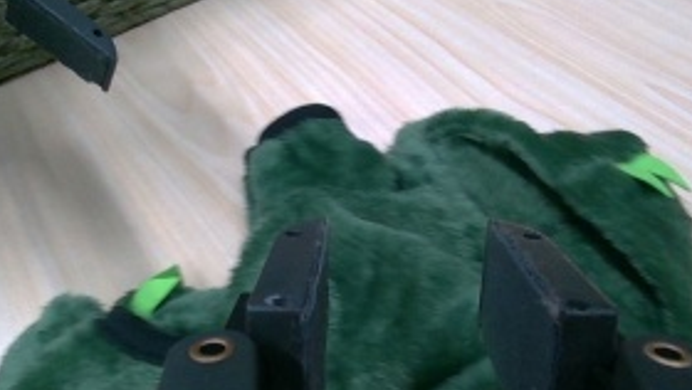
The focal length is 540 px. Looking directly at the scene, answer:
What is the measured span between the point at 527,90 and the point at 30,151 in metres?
0.254

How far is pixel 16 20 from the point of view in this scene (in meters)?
0.197

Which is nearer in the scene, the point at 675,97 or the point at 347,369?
the point at 347,369

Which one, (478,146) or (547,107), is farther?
(547,107)

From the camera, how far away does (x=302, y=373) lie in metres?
0.071

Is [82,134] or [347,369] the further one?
[82,134]

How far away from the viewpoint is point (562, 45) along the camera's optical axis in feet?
0.951

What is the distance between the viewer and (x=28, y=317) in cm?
21.7

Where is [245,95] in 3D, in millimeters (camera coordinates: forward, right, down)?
(288, -53, -53)

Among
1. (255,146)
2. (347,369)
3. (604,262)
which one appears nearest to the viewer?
(347,369)

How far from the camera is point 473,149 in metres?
0.231

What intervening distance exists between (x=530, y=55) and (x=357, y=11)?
0.105 meters

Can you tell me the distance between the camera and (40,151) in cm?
27.7

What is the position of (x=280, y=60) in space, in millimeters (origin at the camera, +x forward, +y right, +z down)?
(303, -36, -74)

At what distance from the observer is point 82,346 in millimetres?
159

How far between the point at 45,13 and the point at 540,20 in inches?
9.62

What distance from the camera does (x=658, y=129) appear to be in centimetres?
24.7

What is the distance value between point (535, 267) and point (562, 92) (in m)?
0.210

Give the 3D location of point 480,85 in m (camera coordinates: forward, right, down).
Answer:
(0.275, 0.069, -0.056)

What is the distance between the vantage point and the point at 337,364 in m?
0.150

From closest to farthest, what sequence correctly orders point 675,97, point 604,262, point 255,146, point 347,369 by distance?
point 347,369 < point 604,262 < point 255,146 < point 675,97

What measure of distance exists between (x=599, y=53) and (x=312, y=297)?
10.46 inches

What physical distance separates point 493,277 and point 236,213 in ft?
0.522
